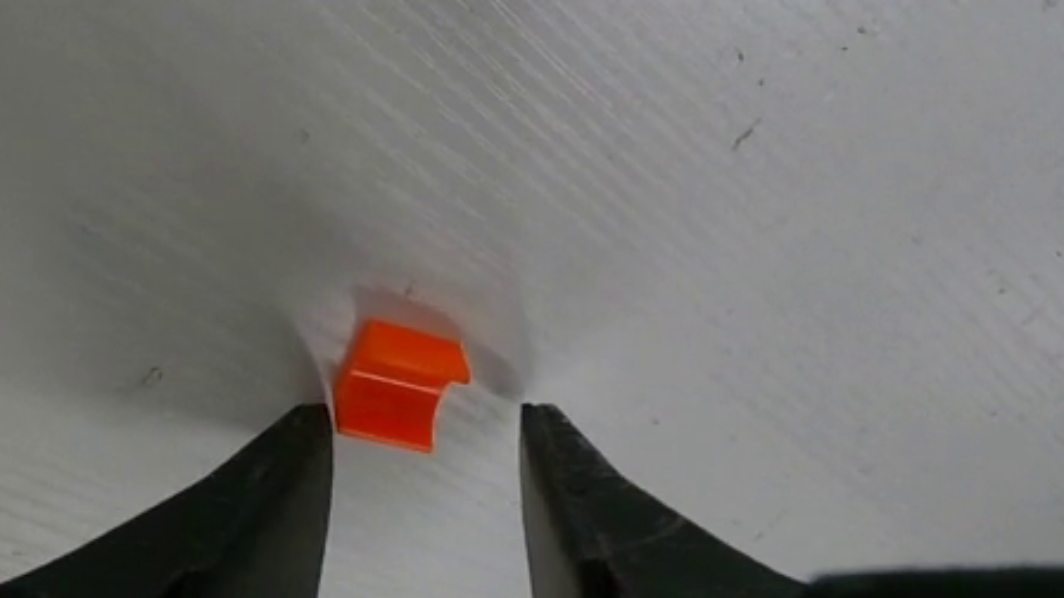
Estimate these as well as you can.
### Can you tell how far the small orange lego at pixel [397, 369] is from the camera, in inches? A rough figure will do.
6

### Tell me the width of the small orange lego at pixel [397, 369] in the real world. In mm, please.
16

